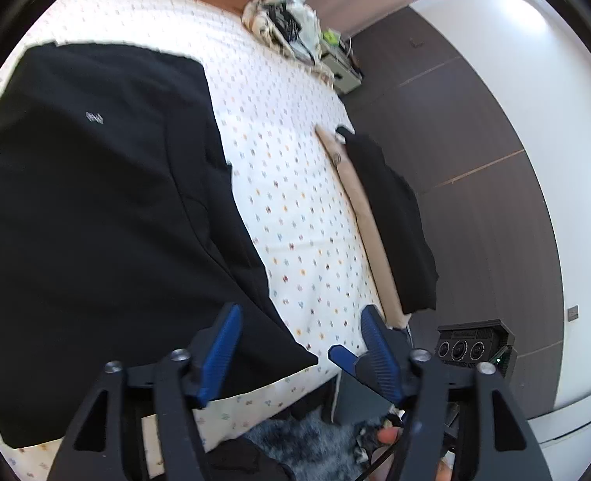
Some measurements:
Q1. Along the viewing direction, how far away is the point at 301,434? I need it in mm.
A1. Its depth is about 600 mm.

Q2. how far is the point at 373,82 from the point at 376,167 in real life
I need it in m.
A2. Around 1.347 m, point to point.

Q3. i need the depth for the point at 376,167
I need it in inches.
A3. The depth is 16.3 in.

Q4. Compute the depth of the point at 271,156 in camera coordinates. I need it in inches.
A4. Roughly 12.7 in from the viewpoint.

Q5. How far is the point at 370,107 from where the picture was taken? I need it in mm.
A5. Looks like 1365 mm.

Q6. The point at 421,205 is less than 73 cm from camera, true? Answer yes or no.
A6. no

